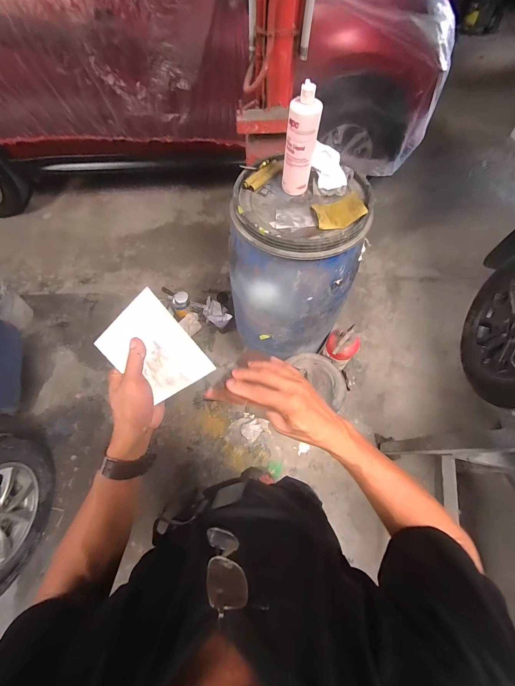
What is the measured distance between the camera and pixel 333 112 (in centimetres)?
165.0

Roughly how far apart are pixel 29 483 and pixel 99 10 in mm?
2168

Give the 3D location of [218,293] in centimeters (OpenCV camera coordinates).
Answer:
(-23.9, -30.8, 169.9)

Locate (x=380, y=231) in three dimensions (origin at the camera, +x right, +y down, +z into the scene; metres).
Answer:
(0.932, -0.842, 2.076)

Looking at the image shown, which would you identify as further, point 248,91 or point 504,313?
point 504,313

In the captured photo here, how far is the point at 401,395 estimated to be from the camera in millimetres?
1442

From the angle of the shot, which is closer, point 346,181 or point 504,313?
point 346,181

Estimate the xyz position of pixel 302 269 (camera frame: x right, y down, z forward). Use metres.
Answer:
(0.129, -0.210, 0.783)

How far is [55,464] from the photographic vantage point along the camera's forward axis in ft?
4.496

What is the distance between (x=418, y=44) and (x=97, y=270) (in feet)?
7.457

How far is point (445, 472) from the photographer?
0.981m

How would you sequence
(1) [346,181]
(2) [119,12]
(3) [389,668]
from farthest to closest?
(2) [119,12], (1) [346,181], (3) [389,668]

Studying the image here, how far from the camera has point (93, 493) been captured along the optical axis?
0.341m

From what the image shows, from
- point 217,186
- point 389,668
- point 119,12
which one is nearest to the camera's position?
point 389,668

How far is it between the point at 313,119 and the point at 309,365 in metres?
0.839

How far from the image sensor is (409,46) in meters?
1.399

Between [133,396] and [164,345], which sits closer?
[133,396]

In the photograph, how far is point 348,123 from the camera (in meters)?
1.704

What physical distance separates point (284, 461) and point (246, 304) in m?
0.878

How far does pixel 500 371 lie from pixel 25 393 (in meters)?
2.620

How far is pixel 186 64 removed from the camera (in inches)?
55.12

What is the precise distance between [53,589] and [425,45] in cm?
240.3

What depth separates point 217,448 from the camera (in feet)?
4.614
